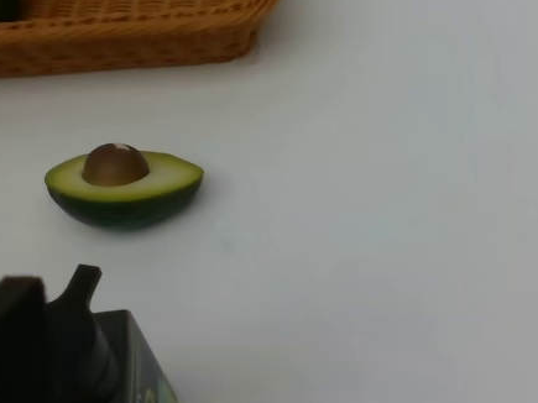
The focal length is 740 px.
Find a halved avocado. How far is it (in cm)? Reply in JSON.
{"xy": [158, 194], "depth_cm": 43.3}
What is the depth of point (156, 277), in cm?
43.6
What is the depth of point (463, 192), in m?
0.45
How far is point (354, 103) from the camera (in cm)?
51.3
